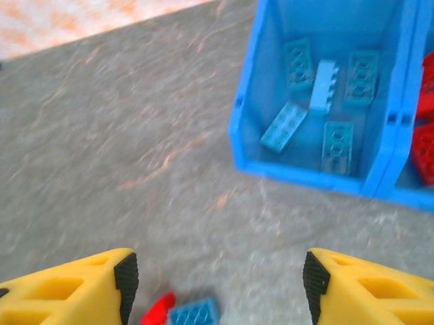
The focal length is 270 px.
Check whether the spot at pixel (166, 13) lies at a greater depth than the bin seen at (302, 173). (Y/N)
Y
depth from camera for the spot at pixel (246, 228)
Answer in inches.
About 14.3in
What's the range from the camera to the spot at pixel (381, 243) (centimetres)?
About 30.8cm
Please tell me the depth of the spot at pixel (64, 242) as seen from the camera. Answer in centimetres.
About 46.3cm
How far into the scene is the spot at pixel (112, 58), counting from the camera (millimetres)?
About 506mm
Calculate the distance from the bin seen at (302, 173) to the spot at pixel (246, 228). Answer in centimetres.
About 11.8cm
